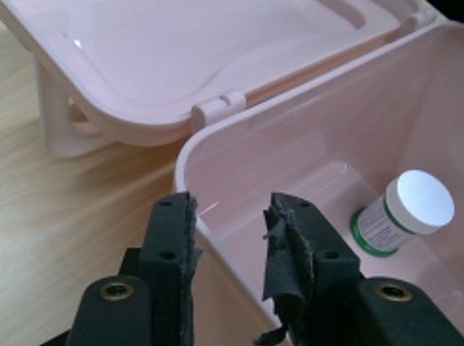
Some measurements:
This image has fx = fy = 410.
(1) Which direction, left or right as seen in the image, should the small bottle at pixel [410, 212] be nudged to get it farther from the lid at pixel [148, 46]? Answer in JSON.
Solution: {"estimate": "right"}
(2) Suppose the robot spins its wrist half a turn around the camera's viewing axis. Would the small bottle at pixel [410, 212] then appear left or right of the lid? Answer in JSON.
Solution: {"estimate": "left"}
